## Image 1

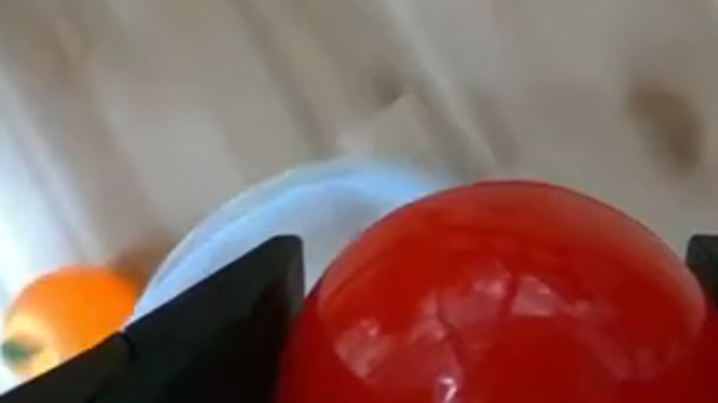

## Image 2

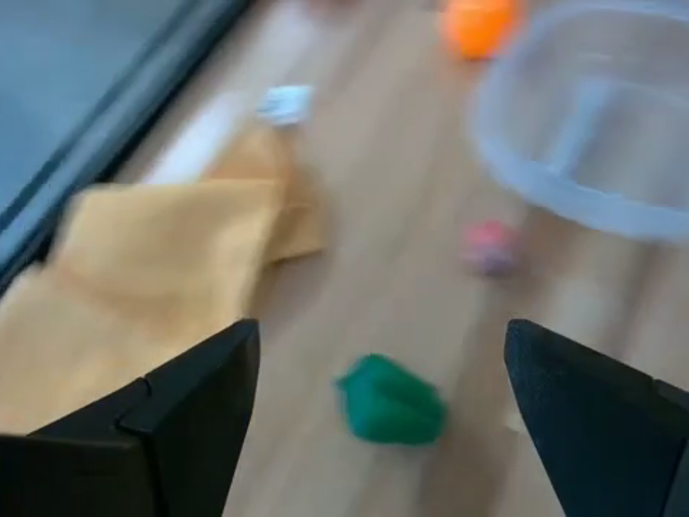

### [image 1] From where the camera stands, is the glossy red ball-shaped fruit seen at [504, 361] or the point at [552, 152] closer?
glossy red ball-shaped fruit seen at [504, 361]

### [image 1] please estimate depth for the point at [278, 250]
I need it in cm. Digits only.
10.2

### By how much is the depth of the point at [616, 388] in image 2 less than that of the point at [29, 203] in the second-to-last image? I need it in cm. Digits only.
27.8

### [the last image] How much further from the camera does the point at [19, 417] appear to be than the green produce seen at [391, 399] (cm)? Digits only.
6.4

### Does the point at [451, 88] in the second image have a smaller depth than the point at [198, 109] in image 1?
no

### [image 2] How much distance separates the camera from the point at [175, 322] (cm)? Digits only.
31.0

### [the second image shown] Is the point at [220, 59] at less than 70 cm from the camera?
yes

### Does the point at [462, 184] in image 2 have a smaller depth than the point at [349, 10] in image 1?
no

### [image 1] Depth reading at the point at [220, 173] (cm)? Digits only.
30.9

